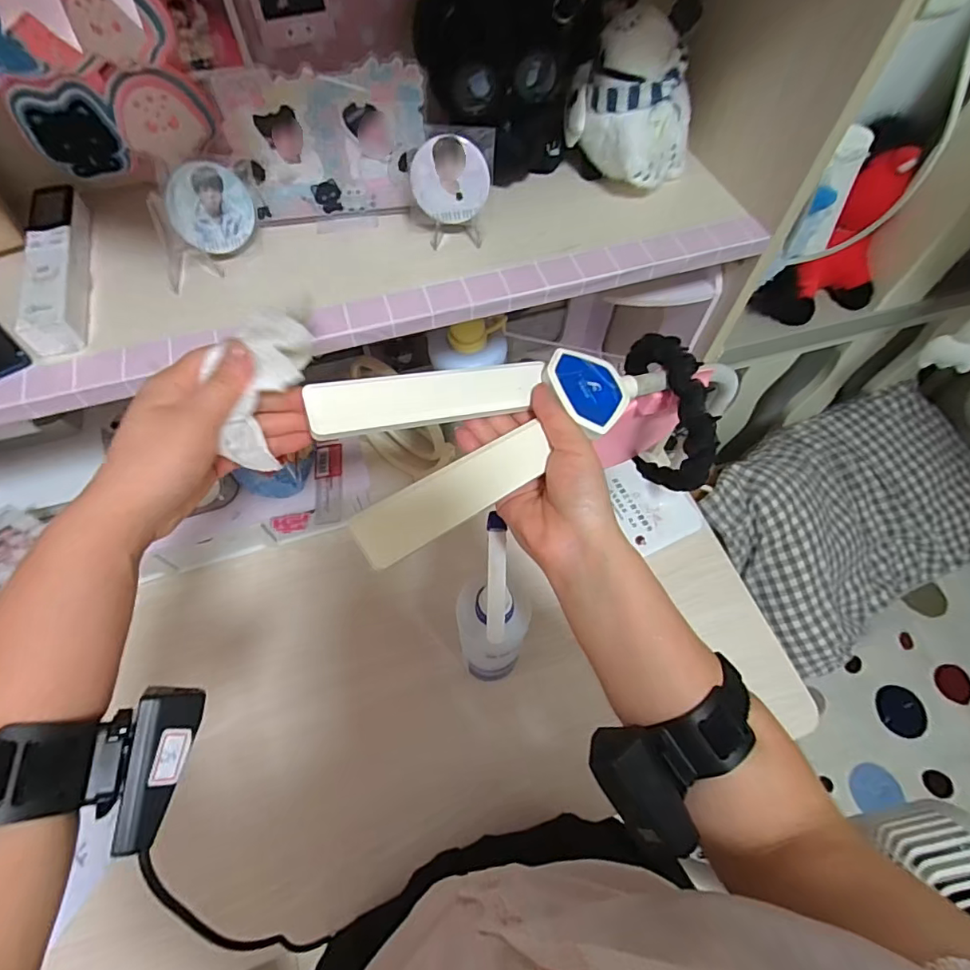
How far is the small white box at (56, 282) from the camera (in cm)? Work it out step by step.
Edges: (65, 185), (48, 359)
Real size ≈ 12.4 cm
Size in the image = sqrt((65 - 48)^2 + (359 - 185)^2) = 175 px
Focal length ≈ 520 px
Distance from the camera = focal length * real size / size in the image = 520 * 12.4 / 175 = 36.8 cm
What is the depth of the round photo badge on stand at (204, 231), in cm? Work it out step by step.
Edges: (187, 162), (222, 276)
Real size ≈ 8.5 cm
Size in the image = sqrt((222 - 187)^2 + (276 - 162)^2) = 119 px
Distance from the camera = focal length * real size / size in the image = 520 * 8.5 / 119 = 37.1 cm
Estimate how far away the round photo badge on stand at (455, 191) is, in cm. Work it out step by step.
Edges: (437, 135), (437, 249)
Real size ≈ 8.5 cm
Size in the image = 249 - 135 = 114 px
Distance from the camera = focal length * real size / size in the image = 520 * 8.5 / 114 = 38.8 cm
